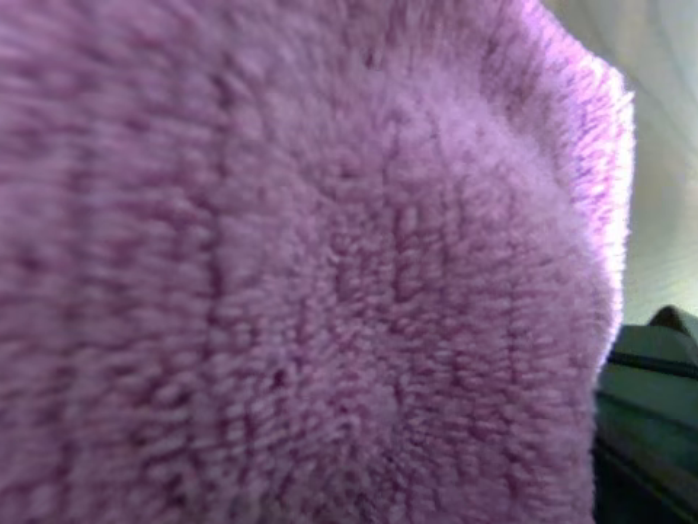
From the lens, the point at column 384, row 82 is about 7 cm away.
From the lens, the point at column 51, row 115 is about 5 cm away.
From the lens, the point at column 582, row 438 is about 8 cm away.
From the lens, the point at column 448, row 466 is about 8 cm away.
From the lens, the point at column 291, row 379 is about 7 cm away.
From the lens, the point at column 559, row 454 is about 8 cm away.
